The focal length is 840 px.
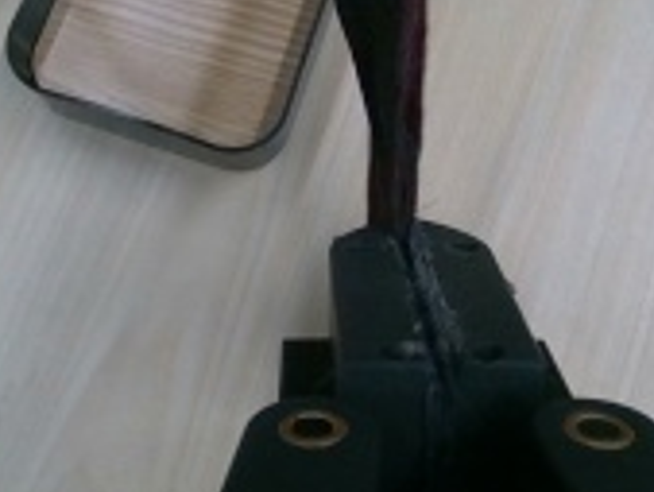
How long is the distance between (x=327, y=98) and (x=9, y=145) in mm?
117

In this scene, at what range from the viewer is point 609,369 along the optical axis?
0.297 m

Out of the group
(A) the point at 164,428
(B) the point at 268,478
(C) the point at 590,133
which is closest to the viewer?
(B) the point at 268,478

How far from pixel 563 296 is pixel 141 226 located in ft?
0.502

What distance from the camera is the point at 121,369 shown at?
293 mm

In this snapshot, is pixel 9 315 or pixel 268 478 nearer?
pixel 268 478

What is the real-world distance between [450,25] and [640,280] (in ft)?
0.385

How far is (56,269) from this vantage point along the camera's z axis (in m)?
0.299

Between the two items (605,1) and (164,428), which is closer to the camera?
(164,428)

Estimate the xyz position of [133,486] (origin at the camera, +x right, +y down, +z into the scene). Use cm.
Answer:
(-6.6, 8.2, 28.7)

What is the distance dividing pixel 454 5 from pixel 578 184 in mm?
82

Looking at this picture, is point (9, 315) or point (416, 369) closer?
point (416, 369)

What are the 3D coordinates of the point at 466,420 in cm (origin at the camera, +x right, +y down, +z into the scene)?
(1.4, 1.7, 8.4)

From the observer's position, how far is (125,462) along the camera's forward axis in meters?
0.288

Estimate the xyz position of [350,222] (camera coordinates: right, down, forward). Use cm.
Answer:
(0.8, -0.8, 30.4)

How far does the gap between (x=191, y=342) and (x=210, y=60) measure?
10.1cm

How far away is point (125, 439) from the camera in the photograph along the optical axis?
0.949 feet

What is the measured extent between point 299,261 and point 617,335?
0.381 feet

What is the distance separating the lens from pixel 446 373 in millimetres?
85

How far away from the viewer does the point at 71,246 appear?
0.984 ft

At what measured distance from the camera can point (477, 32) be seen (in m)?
0.316

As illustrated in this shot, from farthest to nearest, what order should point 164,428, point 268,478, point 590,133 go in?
point 590,133, point 164,428, point 268,478

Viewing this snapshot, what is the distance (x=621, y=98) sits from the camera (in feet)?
1.028
